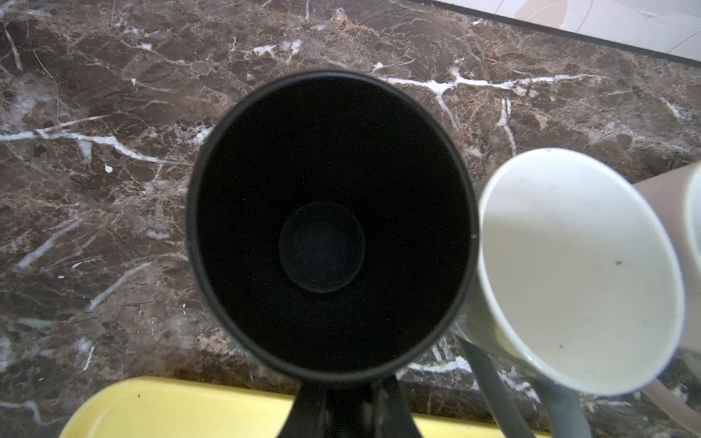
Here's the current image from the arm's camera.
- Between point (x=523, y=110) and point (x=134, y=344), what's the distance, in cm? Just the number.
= 35.5
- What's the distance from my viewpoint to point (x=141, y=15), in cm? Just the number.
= 21.5
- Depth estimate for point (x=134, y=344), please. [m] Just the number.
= 0.154
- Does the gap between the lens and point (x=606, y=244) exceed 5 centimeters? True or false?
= True
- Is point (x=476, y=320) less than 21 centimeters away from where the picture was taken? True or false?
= True
